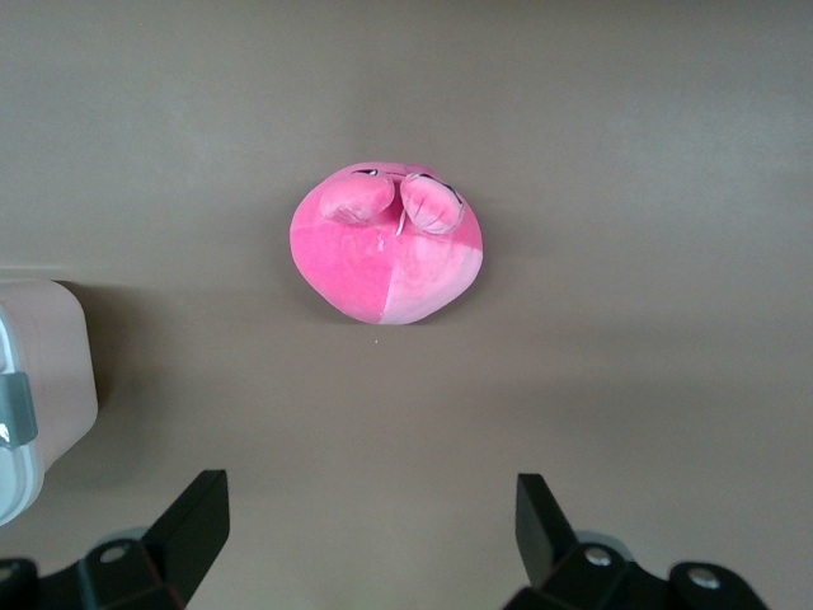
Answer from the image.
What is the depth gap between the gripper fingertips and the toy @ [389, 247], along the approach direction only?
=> About 10.2 in.
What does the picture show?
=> A round pink plush toy lies on a plain grey surface, with part of a pale container at the left and two black gripper fingers at the bottom.
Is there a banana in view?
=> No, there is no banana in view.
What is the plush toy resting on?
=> The plush toy is resting on a plain grey surface.
